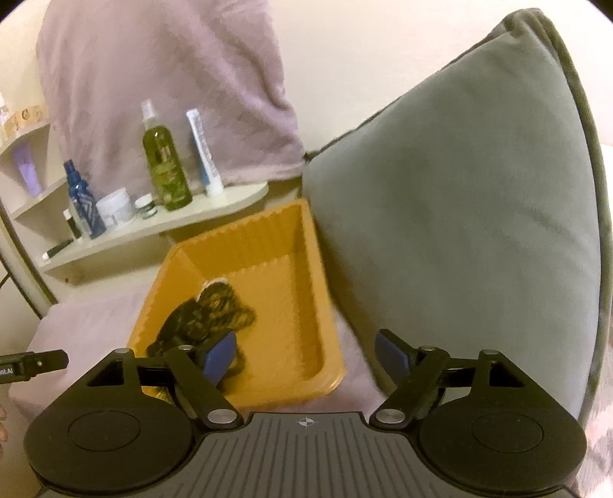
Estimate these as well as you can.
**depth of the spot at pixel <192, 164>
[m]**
0.408

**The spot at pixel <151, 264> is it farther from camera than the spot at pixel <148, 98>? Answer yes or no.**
Yes.

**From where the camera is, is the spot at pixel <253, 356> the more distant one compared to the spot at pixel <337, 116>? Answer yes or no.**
No.

